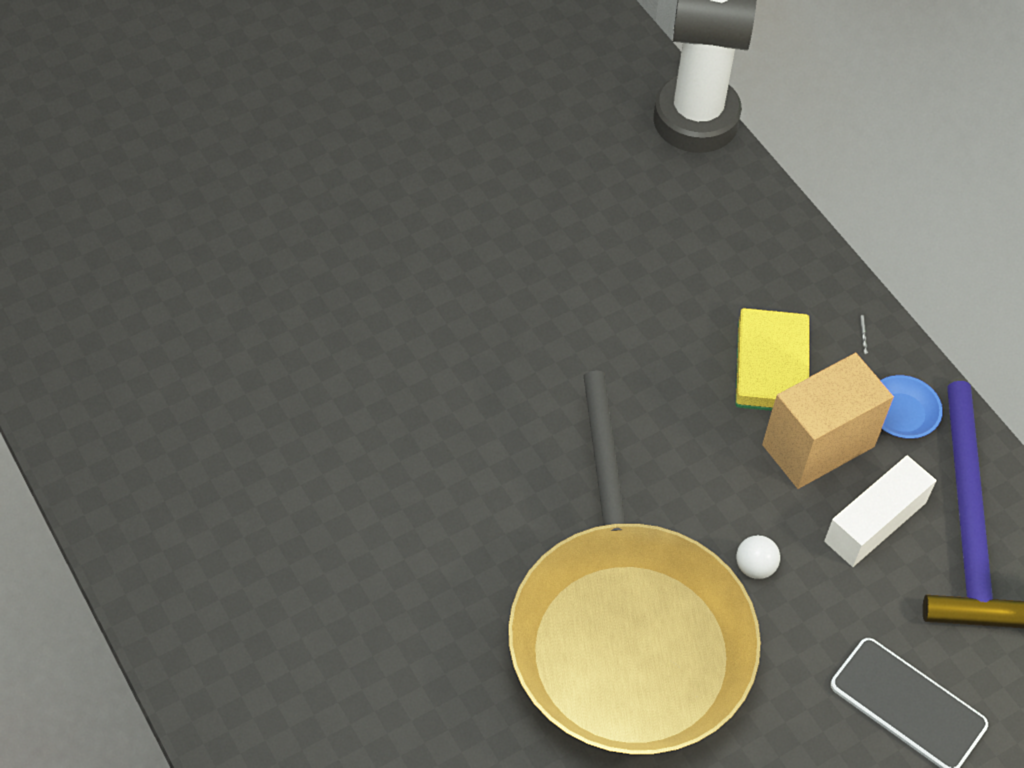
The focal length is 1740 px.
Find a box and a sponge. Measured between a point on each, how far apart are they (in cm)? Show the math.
Box: pixel (827, 420), depth ≈ 173.8 cm
Sponge: pixel (770, 356), depth ≈ 186.6 cm
Difference in the image plane ≈ 7.6 cm
Depth difference = 186.6 − 173.8 = 12.8 cm
Total distance = √(difference in the image plane² + depth difference²) = √(7.6² + 12.8²) = 14.9 cm
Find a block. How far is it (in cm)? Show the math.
Pixel: (879, 511)
Edge pixels: (834, 550), (925, 471)
Span in pixels = √((925 − 834)² + (550 − 471)²) = 121 px
True span ≈ 12.4 cm
Distance = focal length × true span / span in pixels = 1740 × 12.4 / 121 = 178.3 cm
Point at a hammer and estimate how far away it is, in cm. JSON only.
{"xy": [971, 532], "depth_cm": 175.7}
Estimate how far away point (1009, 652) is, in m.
1.71
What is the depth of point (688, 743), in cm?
160.2
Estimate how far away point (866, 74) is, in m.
3.19
